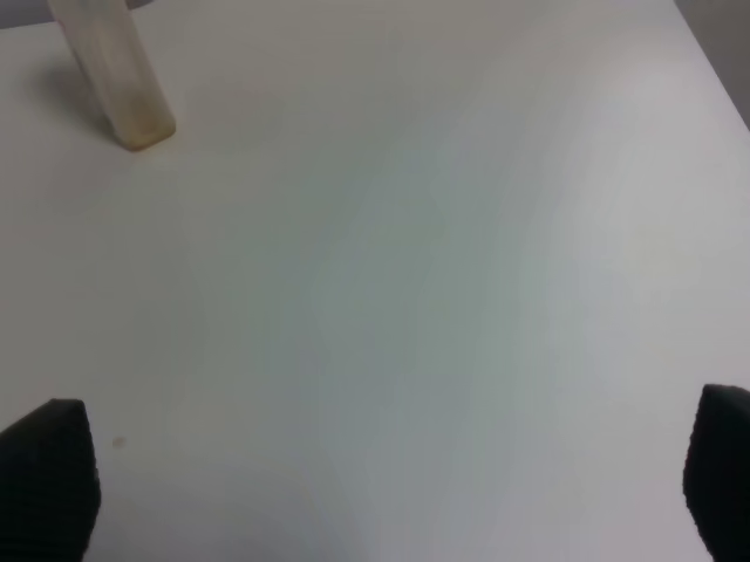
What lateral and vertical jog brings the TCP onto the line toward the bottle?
Adjust 17.0 cm left and 2.3 cm up.
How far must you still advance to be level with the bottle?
38.2 cm forward.
